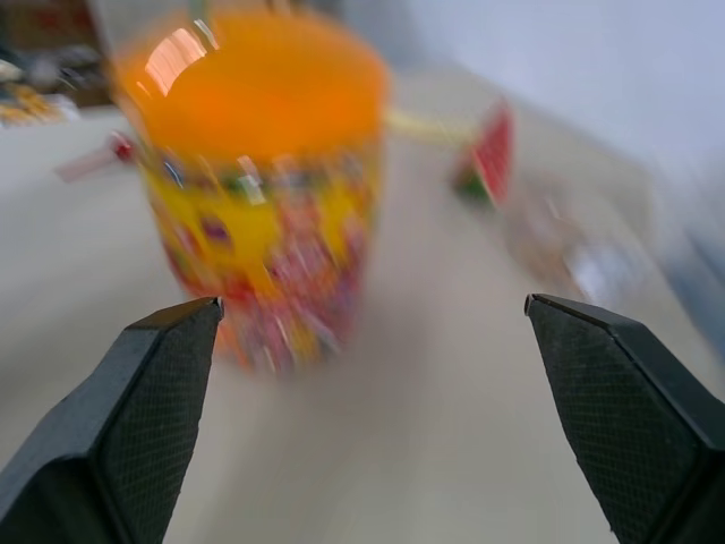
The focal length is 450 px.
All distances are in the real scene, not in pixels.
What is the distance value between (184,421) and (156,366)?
0.052ft

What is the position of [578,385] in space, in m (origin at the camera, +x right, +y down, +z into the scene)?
(0.041, 0.021, 0.081)

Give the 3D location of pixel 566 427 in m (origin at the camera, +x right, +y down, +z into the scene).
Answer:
(0.041, 0.030, 0.085)

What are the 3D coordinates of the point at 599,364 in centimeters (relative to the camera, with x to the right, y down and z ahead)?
(4.1, 1.6, 7.4)

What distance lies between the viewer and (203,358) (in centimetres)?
9.2

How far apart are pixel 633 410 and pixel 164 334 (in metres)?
0.074

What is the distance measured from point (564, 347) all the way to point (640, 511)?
0.030 meters

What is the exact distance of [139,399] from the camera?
6.4cm

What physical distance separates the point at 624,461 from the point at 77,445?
0.077 meters

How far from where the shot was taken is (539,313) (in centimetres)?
9.9

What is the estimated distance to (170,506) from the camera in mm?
73

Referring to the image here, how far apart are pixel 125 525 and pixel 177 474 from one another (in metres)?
0.016

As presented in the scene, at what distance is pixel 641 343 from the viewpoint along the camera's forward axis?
7.0cm

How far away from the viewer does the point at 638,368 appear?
6.6 cm

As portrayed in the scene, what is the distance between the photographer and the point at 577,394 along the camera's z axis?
8.1 centimetres

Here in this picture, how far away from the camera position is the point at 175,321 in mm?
79

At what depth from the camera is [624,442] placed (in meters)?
0.068
